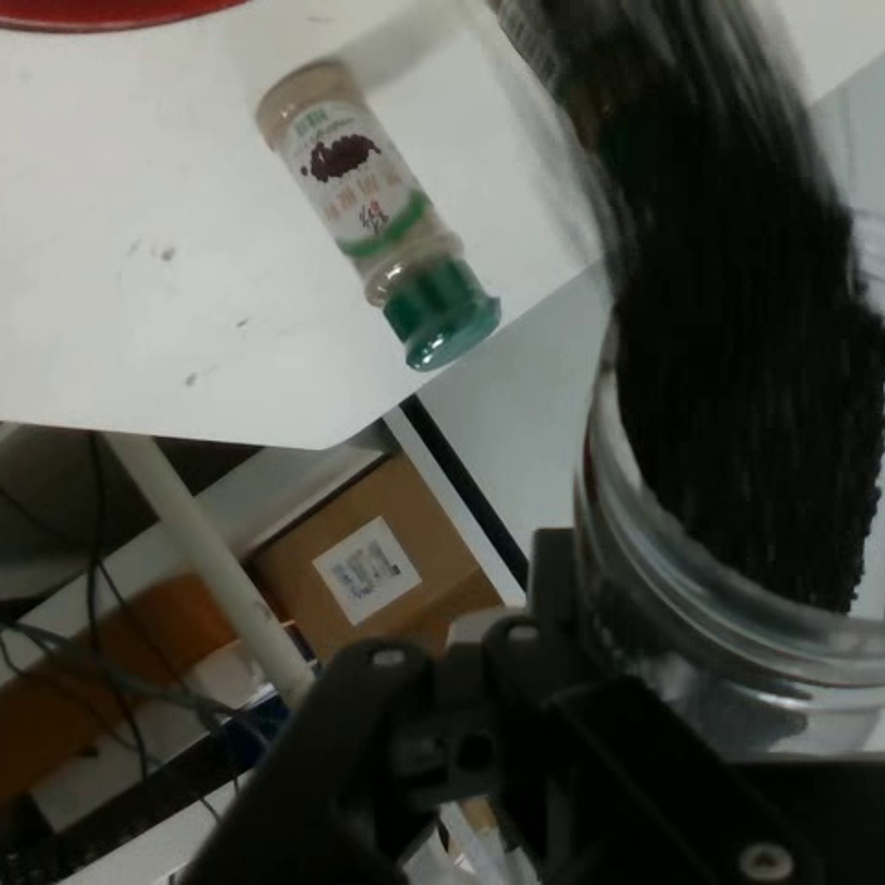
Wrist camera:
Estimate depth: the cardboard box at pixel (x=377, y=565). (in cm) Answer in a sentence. The z-distance from the camera to the cardboard box at pixel (x=377, y=565) is 134.2cm.
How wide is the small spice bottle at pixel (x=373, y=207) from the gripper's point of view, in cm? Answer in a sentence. Edge to edge, the small spice bottle at pixel (x=373, y=207) spans 3.3cm.
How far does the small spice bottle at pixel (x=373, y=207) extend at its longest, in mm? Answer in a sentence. The estimated length of the small spice bottle at pixel (x=373, y=207) is 107mm.
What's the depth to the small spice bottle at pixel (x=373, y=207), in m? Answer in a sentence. The distance from the camera to the small spice bottle at pixel (x=373, y=207) is 0.365m.
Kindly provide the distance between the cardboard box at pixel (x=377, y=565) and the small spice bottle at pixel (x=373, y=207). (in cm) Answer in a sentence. A straight line from the cardboard box at pixel (x=377, y=565) to the small spice bottle at pixel (x=373, y=207) would be 101.7cm long.
